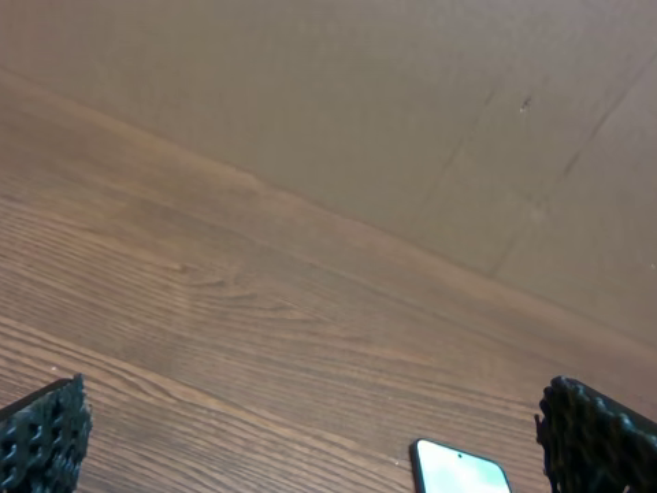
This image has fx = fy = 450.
**Question:** Left of the end effector or right of it, where's the phone?
**Answer:** right

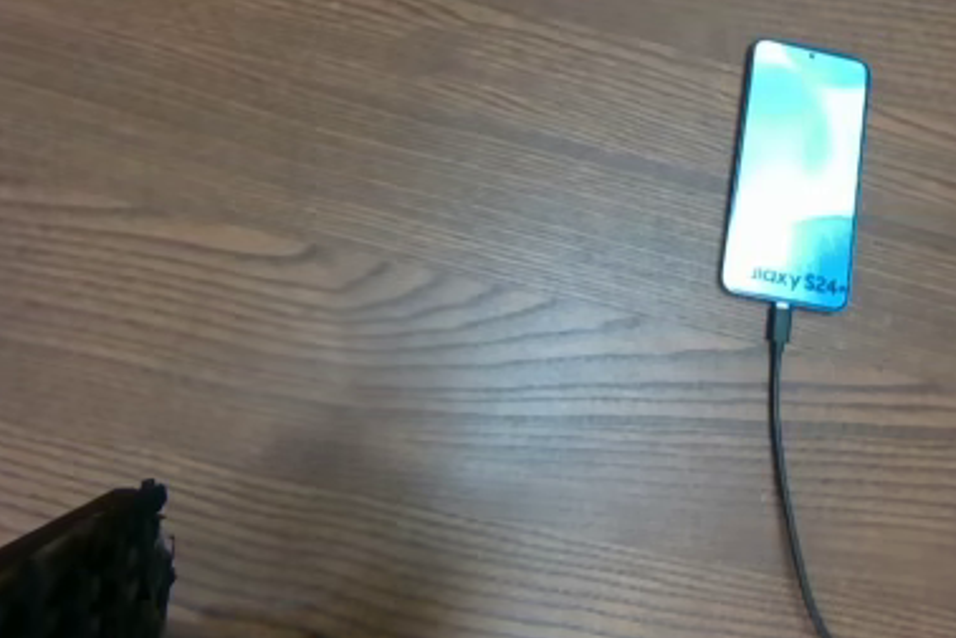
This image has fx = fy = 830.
**Question:** Left of the end effector or right of it, where's the phone?
**Answer:** right

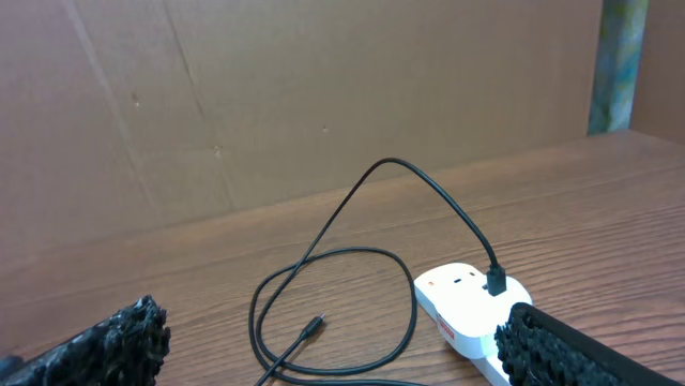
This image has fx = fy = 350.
**Question:** Left of the end effector or right of it, where's the black plug seen at <496, 273>?
**Answer:** right

